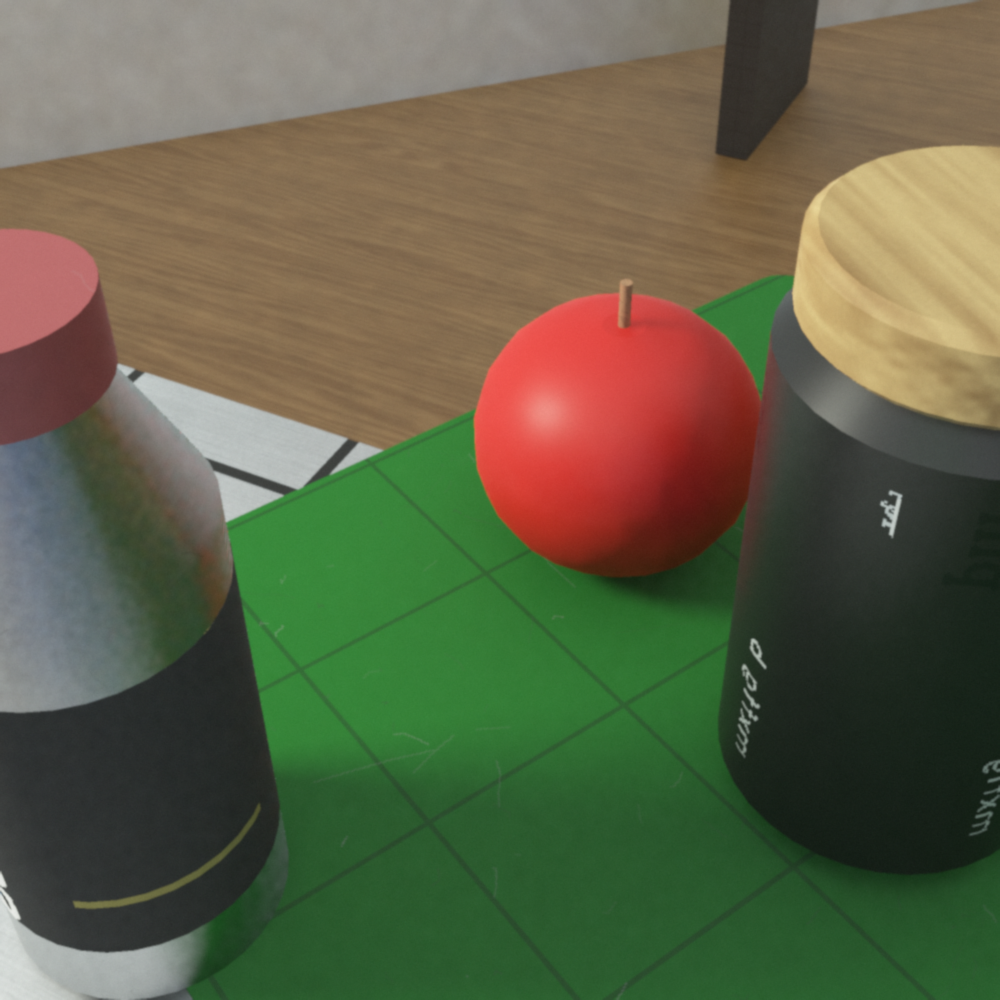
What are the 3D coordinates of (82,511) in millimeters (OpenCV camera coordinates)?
(-54, 1, 182)

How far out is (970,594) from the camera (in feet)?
0.671

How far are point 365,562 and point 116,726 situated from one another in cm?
12.7

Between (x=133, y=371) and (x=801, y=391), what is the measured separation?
225 mm

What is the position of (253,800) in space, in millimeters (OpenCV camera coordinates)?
(-40, 49, 232)

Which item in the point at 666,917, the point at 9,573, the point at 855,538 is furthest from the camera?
the point at 666,917

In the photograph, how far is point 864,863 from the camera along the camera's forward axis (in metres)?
0.250

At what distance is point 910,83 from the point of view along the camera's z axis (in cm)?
264.2

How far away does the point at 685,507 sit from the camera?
0.284 meters

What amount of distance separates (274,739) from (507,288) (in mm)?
1890

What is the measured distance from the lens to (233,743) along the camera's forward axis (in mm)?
220

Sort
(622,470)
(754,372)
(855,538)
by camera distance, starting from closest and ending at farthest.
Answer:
1. (855,538)
2. (622,470)
3. (754,372)

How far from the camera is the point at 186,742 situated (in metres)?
0.208

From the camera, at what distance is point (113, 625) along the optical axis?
18.7cm

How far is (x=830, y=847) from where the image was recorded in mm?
251

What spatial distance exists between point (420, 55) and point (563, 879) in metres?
2.484

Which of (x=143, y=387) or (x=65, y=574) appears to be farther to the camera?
(x=143, y=387)

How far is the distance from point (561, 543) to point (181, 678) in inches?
4.29

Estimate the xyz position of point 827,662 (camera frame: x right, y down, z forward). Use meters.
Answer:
(0.052, 0.026, 0.225)

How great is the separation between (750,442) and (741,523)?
0.042 m

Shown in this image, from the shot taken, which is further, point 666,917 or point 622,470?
point 622,470

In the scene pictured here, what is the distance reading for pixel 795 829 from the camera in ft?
0.832

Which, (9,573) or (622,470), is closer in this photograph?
(9,573)
